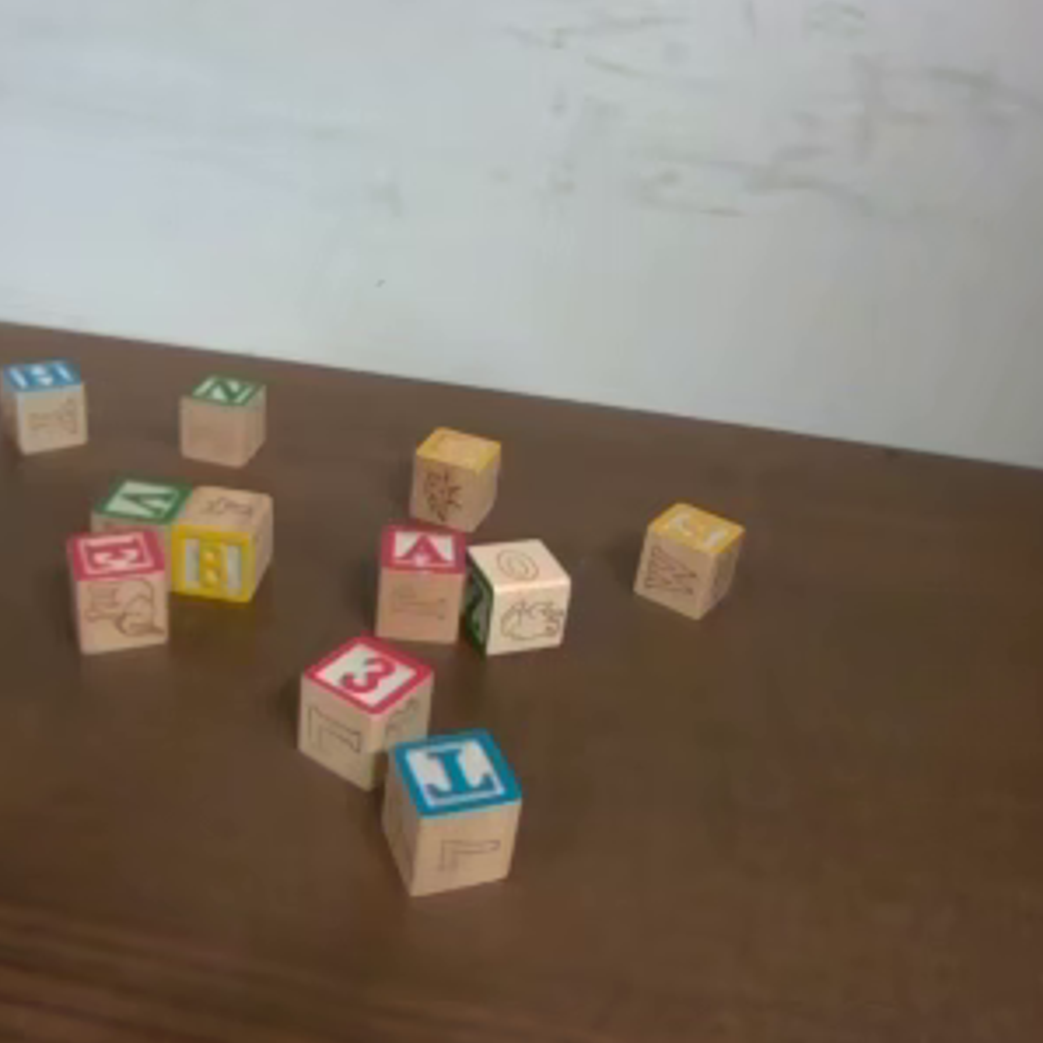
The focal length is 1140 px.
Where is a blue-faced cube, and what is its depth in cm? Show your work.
Location: (453, 789)
Endpoints: (437, 740), (466, 884)
Size in the image = √((466 − 437)² + (884 − 740)²) = 147 px
Physical size ≈ 4.0 cm
Depth = focal length × physical size / size in the image = 1140 × 4.0 / 147 = 31.0 cm
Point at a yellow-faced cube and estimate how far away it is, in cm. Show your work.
Location: (694, 544)
Endpoints: (669, 608), (706, 513)
Size in the image = √((706 − 669)² + (608 − 513)²) = 102 px
Physical size ≈ 4.1 cm
Depth = focal length × physical size / size in the image = 1140 × 4.1 / 102 = 45.8 cm
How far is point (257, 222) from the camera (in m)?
0.598
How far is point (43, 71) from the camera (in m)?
0.571
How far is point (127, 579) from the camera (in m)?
0.386
